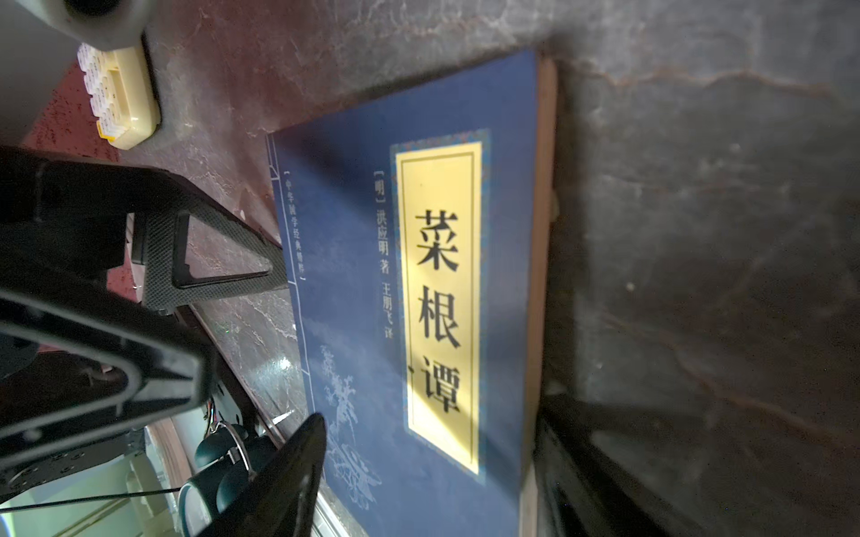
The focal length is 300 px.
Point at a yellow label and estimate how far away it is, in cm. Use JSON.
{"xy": [440, 172], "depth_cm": 8.2}
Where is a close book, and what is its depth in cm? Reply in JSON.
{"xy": [413, 181], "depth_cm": 8.8}
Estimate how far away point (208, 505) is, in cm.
20.4
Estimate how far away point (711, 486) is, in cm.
7.2
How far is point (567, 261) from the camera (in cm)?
8.1
